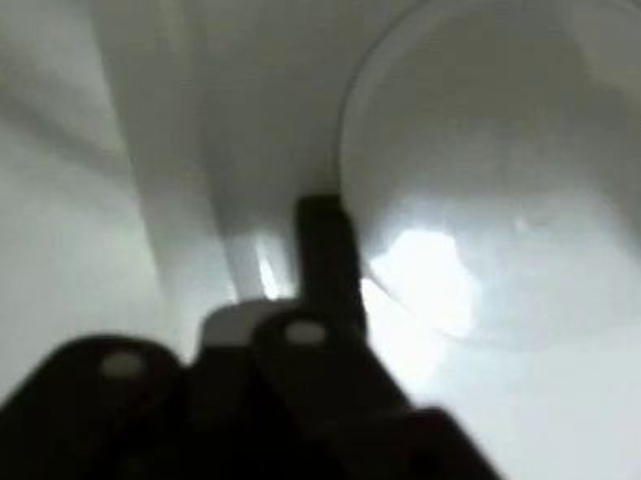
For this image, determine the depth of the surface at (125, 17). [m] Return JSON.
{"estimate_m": 0.164}

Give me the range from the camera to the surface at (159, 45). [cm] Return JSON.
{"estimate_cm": 16.4}

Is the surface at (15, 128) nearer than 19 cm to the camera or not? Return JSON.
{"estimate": false}

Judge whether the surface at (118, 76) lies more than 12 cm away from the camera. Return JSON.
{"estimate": true}

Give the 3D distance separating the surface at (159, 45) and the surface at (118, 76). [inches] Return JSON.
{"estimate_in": 0.3}

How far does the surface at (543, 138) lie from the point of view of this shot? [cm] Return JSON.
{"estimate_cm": 15.7}

